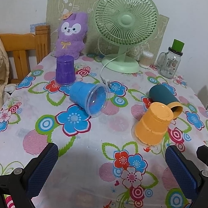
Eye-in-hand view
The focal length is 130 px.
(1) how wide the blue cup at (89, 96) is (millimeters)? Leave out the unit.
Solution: 93
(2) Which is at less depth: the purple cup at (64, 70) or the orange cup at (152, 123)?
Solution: orange cup
